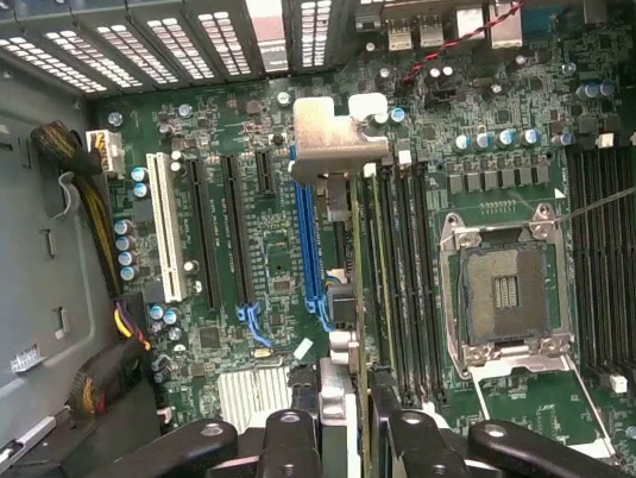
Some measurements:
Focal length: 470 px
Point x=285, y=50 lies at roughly 23.6 centimetres from the camera.
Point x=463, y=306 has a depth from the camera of 28.4 centimetres.
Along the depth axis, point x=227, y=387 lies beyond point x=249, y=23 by 8.6 centimetres.
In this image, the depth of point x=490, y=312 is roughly 28.4 centimetres.
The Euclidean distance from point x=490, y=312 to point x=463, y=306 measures 1.7 centimetres.
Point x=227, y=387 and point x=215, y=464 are 19.2 centimetres apart.
